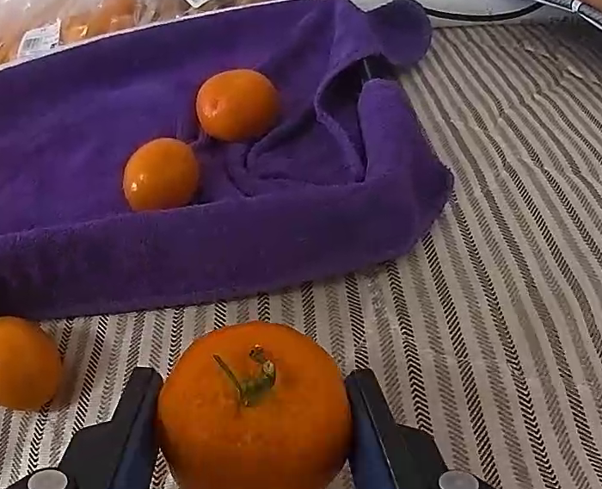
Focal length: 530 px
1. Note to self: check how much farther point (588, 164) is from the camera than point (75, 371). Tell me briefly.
Around 40 millimeters, I think.
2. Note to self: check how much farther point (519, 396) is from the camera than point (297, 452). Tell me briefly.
Around 52 millimeters, I think.
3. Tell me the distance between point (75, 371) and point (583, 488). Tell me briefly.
I'd say 172 millimeters.
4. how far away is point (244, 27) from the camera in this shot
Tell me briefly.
319 millimeters or so.
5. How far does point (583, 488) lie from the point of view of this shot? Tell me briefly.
Depth: 120 millimeters.
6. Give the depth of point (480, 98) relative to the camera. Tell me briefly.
It's about 269 millimeters away.
